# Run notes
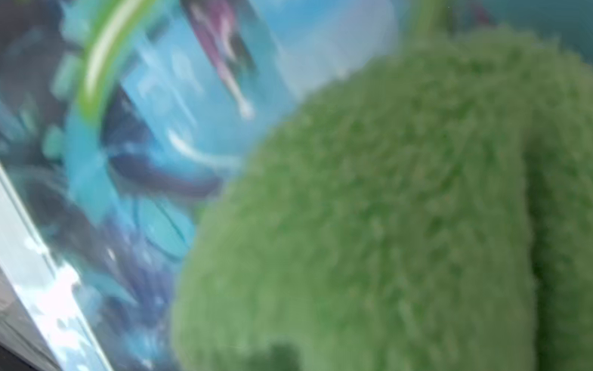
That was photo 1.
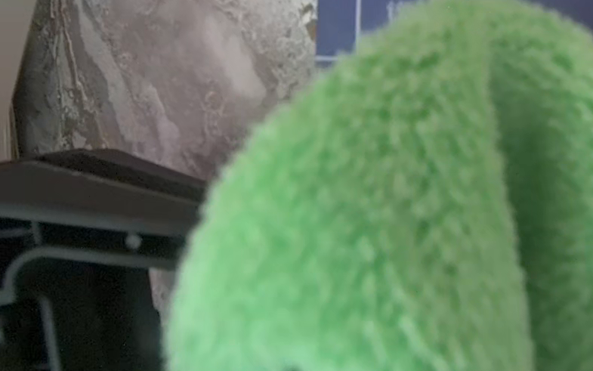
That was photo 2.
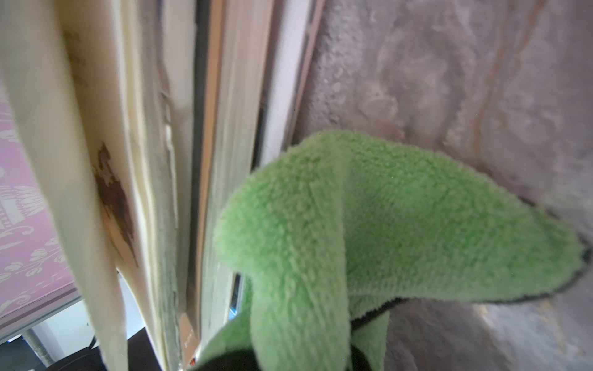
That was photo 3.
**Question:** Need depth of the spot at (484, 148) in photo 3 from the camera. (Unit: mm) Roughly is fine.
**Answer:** 71 mm.

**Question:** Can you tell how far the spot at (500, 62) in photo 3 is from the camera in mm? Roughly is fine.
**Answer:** 63 mm.

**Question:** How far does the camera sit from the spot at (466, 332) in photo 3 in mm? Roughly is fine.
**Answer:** 89 mm.

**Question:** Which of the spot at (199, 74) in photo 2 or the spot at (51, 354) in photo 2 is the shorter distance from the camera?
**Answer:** The spot at (51, 354) in photo 2.

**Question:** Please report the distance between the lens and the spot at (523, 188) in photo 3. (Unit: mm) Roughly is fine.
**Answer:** 69 mm.

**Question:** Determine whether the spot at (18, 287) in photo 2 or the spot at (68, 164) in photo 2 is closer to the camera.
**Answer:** The spot at (18, 287) in photo 2.

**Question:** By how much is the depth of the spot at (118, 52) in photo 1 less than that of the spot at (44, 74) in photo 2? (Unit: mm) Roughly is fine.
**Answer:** 122 mm.

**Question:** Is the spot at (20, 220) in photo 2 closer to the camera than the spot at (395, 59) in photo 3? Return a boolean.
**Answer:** False

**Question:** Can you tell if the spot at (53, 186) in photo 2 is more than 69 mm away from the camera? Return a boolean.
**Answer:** True

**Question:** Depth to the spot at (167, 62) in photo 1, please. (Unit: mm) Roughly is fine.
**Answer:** 91 mm.

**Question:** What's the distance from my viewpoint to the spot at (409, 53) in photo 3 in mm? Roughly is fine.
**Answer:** 75 mm.

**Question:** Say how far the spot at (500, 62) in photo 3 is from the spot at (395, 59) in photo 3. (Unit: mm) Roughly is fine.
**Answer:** 30 mm.

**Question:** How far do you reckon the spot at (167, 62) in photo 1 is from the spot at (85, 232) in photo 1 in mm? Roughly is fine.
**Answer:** 64 mm.

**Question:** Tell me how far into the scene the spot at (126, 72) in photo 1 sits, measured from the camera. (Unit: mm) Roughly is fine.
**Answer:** 99 mm.

